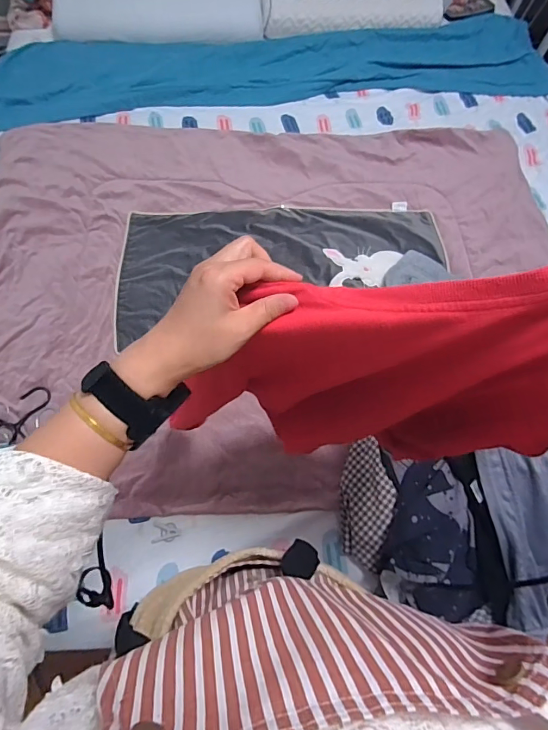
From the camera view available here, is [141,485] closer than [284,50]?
Yes

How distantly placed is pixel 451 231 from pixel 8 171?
1118 millimetres

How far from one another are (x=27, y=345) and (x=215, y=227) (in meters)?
0.49

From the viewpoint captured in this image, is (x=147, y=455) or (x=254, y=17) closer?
(x=147, y=455)

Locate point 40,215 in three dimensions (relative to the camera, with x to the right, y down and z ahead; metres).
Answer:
(-0.555, -0.357, 0.956)

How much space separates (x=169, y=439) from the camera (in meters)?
0.85

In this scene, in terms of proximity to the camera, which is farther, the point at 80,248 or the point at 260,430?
the point at 80,248

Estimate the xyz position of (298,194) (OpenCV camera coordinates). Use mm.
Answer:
(62, -436, 1040)

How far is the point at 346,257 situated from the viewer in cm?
99.9

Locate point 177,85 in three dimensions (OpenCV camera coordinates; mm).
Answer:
(-270, -782, 1097)

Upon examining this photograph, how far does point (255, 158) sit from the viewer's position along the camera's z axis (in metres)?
1.07

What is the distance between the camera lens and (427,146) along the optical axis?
1115 millimetres

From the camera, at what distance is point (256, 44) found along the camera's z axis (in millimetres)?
1159

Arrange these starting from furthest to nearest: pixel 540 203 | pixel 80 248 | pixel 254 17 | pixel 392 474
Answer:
pixel 254 17 → pixel 540 203 → pixel 80 248 → pixel 392 474

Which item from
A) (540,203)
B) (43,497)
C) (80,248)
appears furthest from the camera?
(540,203)

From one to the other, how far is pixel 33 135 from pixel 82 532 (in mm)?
1121

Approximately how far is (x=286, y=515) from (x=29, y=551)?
1.966 ft

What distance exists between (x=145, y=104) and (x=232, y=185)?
0.38 m

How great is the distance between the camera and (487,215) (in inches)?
42.06

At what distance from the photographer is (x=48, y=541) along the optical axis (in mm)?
288

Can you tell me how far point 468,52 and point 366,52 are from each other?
0.32 metres

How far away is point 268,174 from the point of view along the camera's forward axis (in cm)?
105.4

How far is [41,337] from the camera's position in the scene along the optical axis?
0.88 metres
